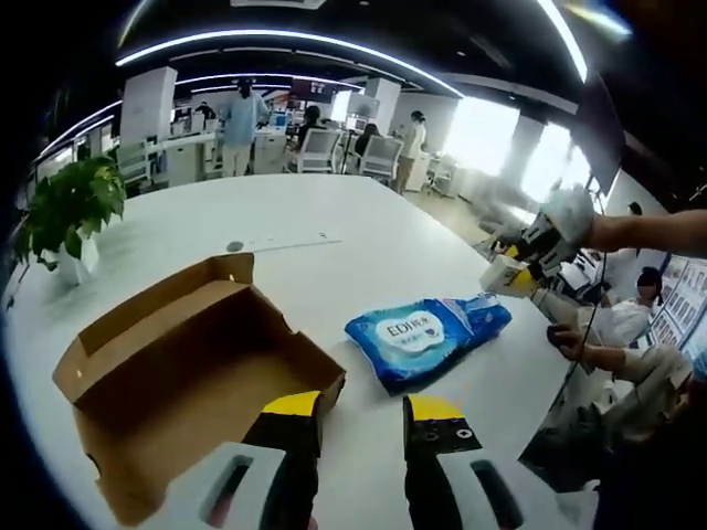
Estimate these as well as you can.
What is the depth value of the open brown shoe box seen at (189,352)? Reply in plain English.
From where the picture was taken, the open brown shoe box seen at (189,352) is about 20.9 centimeters away.
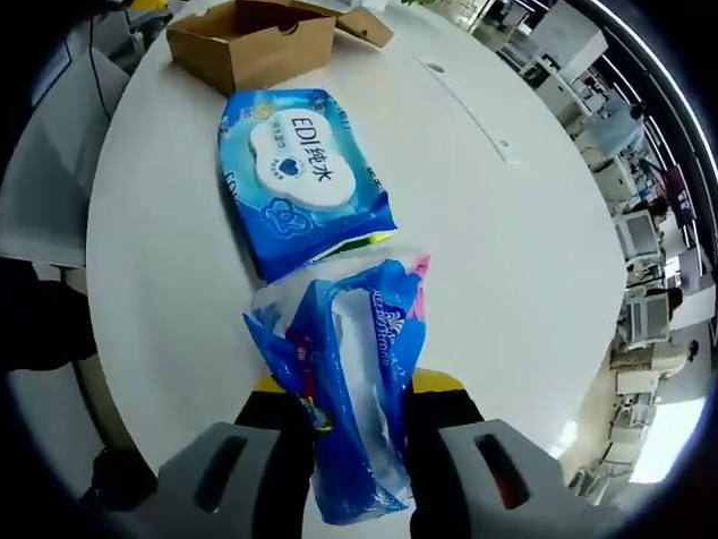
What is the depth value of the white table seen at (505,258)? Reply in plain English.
From where the picture was taken, the white table seen at (505,258) is about 23.6 centimeters away.
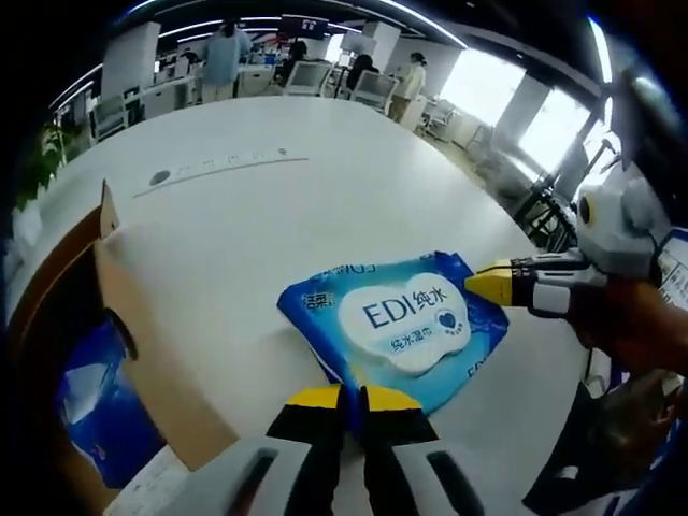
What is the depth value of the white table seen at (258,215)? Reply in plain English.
From where the picture was taken, the white table seen at (258,215) is about 22.7 centimeters away.
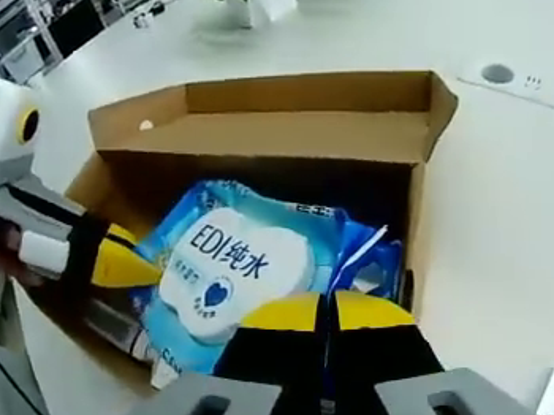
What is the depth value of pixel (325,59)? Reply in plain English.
From where the picture was taken, pixel (325,59) is about 42.4 centimeters away.
